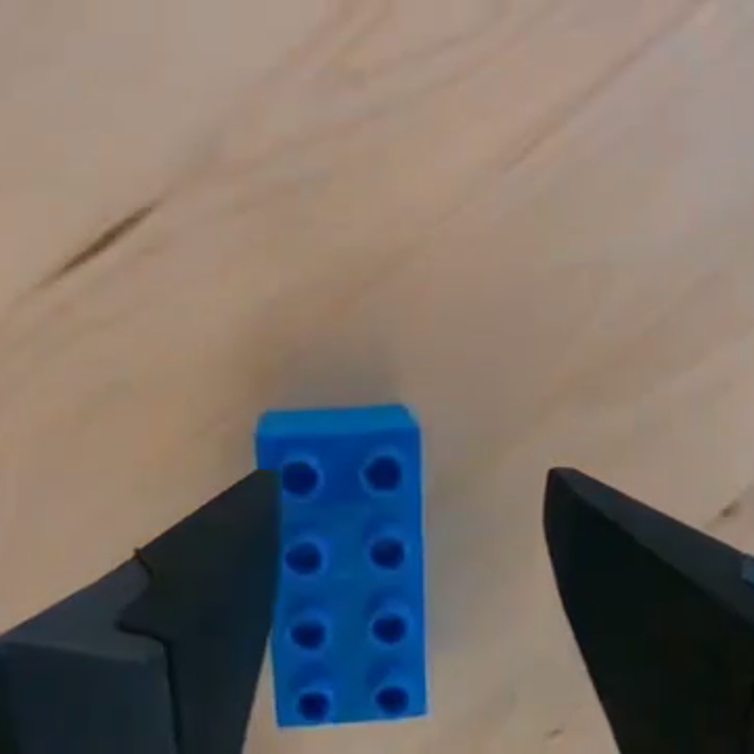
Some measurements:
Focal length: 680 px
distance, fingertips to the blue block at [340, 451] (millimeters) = 22
